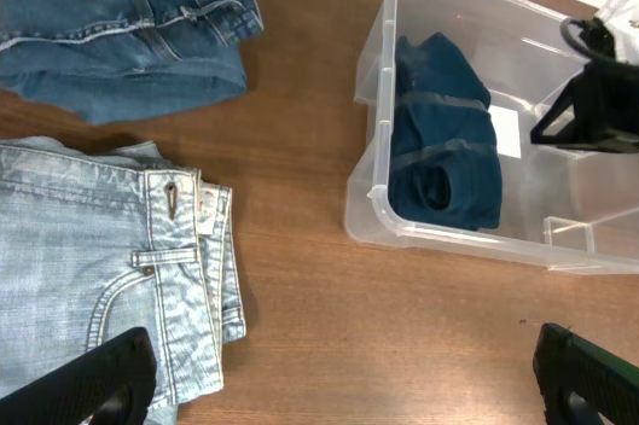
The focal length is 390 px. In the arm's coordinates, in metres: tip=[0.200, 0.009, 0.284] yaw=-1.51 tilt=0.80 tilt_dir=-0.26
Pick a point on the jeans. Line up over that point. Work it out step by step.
Jeans: pixel (120, 56)
Where the gripper would land: (247, 330)
Error right in the image ~ -0.130 m
Error up in the image ~ 0.226 m
Image right, in the arm's axes = (cos(yaw), sin(yaw)) = (cos(-1.51), sin(-1.51)) = (0.061, -0.998)
Image up, in the arm's axes = (-sin(yaw), cos(yaw)) = (0.998, 0.061)
Move = error right * image right + error up * image up = -0.130 * (0.061, -0.998) + 0.226 * (0.998, 0.061) = (0.218, 0.144) m
New position = tip + move = (0.200, 0.009) + (0.218, 0.144) = (0.418, 0.153) m
Distance to move = sqrt(0.218**2 + 0.144**2) = 0.261 m
Already lined up (within 0.02 m)? 0.261 >= 0.02, so no
